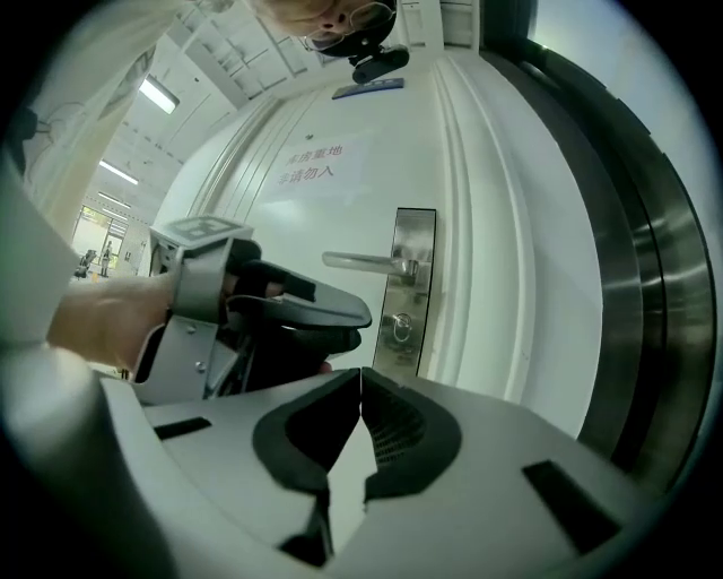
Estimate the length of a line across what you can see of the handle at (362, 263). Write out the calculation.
Physical size ≈ 12.8 cm
Opposite edges: (323, 260), (417, 268)
Apparent size = √((417 − 323)² + (268 − 260)²) = 94 px
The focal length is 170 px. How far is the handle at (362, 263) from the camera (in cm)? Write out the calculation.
Depth = focal length × physical size ÷ apparent size = 170 × 12.8 ÷ 94 = 23.1 cm
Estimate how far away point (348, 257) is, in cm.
22.9
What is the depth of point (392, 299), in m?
0.258
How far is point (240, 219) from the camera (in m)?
0.444
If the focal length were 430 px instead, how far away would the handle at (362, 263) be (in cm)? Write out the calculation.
Depth = focal length × physical size ÷ apparent size = 430 × 12.8 ÷ 94 = 58.6 cm
